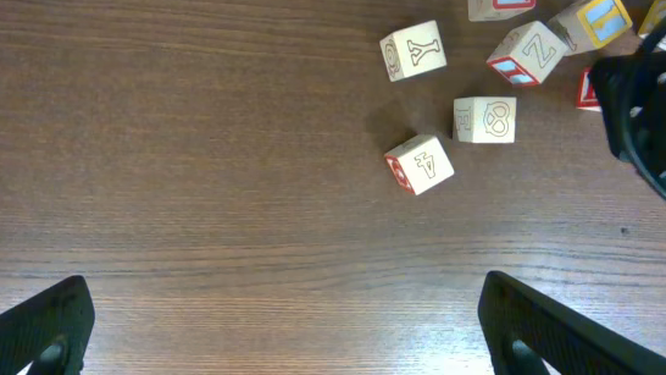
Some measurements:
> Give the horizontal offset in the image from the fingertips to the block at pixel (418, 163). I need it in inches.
right: 3.4 in
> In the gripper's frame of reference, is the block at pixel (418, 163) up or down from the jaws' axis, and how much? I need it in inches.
down: 1.9 in
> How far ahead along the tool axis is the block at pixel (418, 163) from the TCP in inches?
6.4 in
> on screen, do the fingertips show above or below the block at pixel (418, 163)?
below
